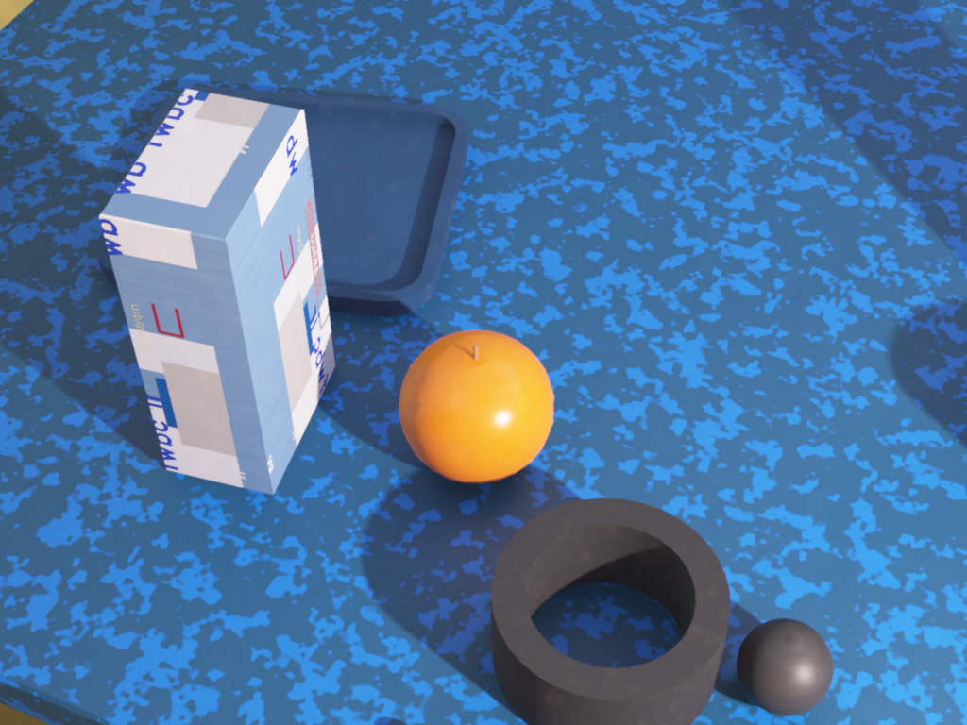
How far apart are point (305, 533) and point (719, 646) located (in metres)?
0.220

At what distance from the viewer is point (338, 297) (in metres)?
0.848

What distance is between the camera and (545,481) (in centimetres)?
77.4

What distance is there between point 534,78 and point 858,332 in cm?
29.3

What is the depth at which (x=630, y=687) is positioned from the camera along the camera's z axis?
2.098 feet

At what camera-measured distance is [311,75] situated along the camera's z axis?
1.005m

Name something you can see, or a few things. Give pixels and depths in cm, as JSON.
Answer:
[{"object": "box", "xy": [225, 286], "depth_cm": 65.9}]

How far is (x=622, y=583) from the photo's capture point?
0.730 meters

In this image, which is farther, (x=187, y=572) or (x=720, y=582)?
(x=187, y=572)

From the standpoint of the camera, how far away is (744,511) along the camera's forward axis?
0.760 meters

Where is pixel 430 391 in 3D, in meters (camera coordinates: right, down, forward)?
(-0.026, 0.014, 0.731)

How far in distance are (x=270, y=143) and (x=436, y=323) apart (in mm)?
200

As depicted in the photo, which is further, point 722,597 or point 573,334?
point 573,334

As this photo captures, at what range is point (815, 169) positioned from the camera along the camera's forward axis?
936mm

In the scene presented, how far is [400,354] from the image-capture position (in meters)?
0.835

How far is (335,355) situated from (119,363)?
12.0 cm

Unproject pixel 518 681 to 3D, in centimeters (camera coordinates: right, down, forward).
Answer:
(1.6, 14.0, 66.2)

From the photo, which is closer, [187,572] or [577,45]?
[187,572]
